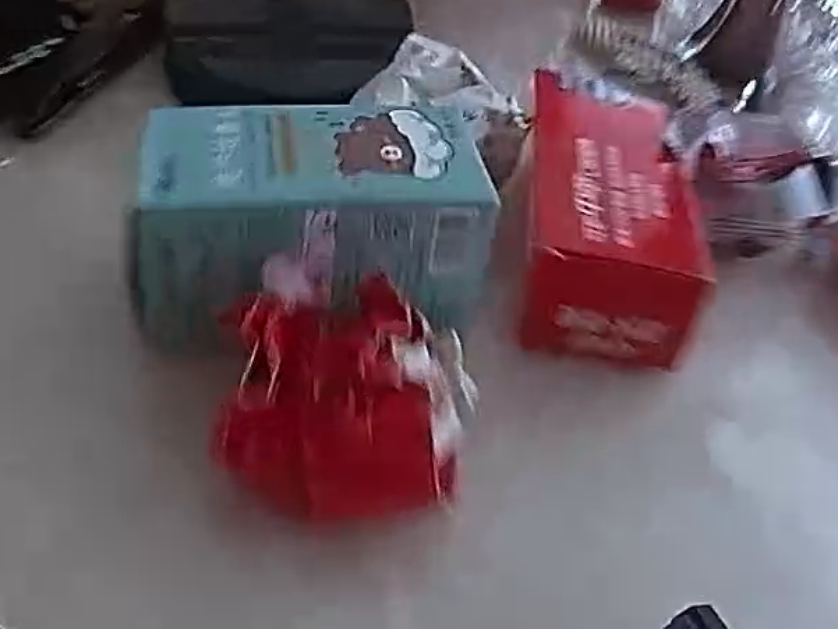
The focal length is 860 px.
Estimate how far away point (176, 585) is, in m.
0.176
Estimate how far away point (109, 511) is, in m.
0.186
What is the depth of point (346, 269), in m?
0.193
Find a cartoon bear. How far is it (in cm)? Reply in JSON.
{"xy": [396, 141], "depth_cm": 20.4}
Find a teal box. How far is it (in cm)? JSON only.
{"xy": [342, 191], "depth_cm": 18.8}
